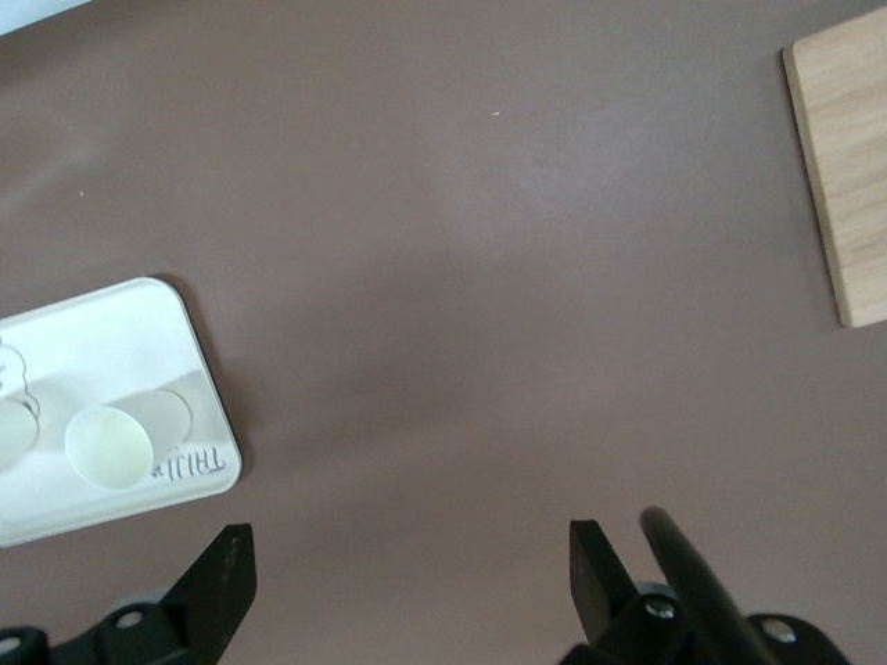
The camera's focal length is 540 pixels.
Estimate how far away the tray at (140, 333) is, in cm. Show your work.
Real size ~ 22.7 cm
Opposite edges: (70, 299), (124, 517)
Size in the image = sqrt((124 - 70)**2 + (517 - 299)**2) = 225 px
Depth = focal length * real size / size in the image = 540 * 22.7 / 225 = 54.5 cm
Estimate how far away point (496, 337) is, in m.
0.490
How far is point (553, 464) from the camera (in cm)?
51.0
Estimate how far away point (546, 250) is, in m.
0.471
